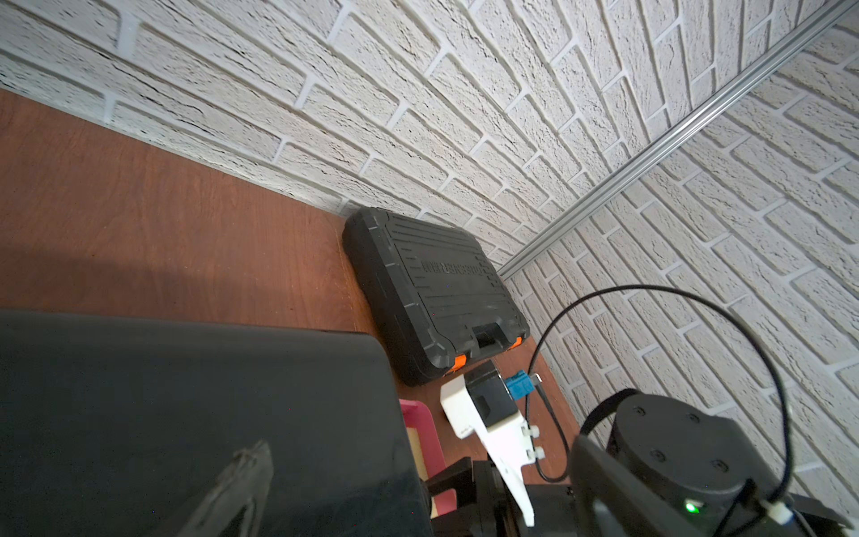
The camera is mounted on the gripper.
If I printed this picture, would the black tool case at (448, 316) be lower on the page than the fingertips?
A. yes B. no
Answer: B.
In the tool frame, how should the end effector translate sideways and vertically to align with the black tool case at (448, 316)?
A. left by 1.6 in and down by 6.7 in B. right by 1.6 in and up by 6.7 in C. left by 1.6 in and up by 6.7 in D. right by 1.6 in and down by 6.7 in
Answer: D.
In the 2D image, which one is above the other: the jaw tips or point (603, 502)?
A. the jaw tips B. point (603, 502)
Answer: A.
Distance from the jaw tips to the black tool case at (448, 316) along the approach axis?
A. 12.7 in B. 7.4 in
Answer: A.
